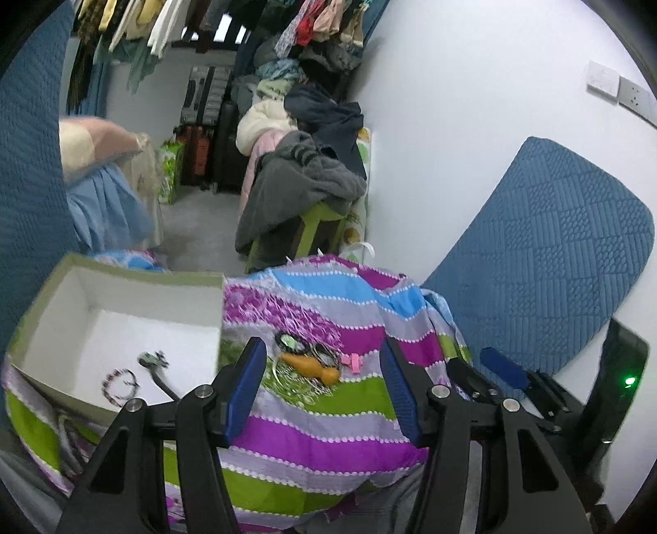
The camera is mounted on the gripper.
how far away is the spot at pixel 511,171 from the camera in this shot
[inches] Roughly is fine.
Around 15 inches.
how far away is the spot at pixel 425,357 from the camera in this shot
[inches] Roughly is fine.
Around 17 inches.
how far away is the spot at pixel 351,446 from the camera in this shot
[inches] Roughly is fine.
Around 10 inches.
how far away is the spot at pixel 248,109 from the camera in this shot
[inches] Roughly is fine.
Around 47 inches.
how far away is the spot at pixel 403,155 from the camera in this shot
[inches] Roughly is fine.
Around 31 inches.
how far away is the spot at pixel 216,135 from the camera in this shot
[inches] Roughly is fine.
Around 52 inches.
the camera and the spot at pixel 262,104 more than 63 inches apart? Yes or no?
No.
Length of the straight line joining the spot at pixel 351,446 and the spot at pixel 262,104 (inches)? Roughly is fine.
Around 57 inches.
